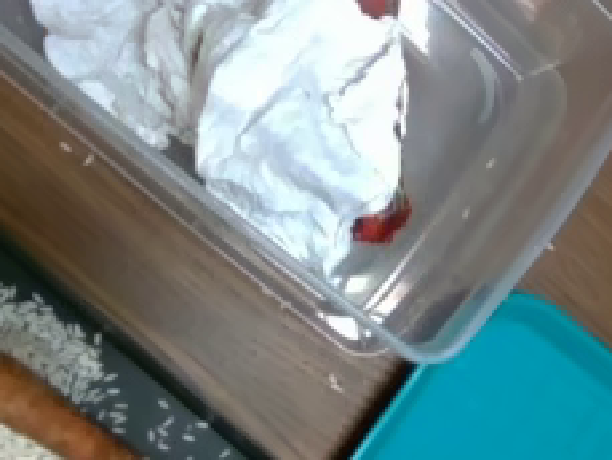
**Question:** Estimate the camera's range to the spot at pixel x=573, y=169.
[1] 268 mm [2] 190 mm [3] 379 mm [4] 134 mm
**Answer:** [3] 379 mm

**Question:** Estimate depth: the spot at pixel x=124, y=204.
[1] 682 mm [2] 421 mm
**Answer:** [2] 421 mm

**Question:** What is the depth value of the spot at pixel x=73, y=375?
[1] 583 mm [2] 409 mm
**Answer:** [2] 409 mm

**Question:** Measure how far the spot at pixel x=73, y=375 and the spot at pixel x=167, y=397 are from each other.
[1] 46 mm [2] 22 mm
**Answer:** [1] 46 mm

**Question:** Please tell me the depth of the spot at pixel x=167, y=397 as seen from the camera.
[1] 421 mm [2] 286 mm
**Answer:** [1] 421 mm

